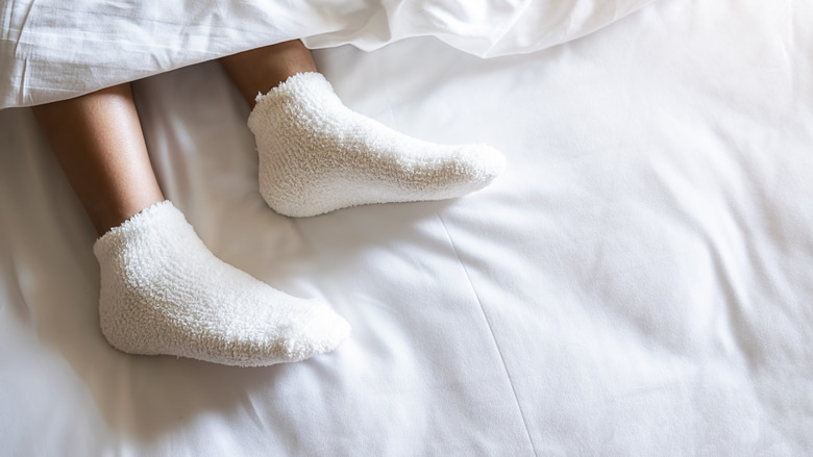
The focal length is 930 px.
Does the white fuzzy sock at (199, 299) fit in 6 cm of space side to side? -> No.
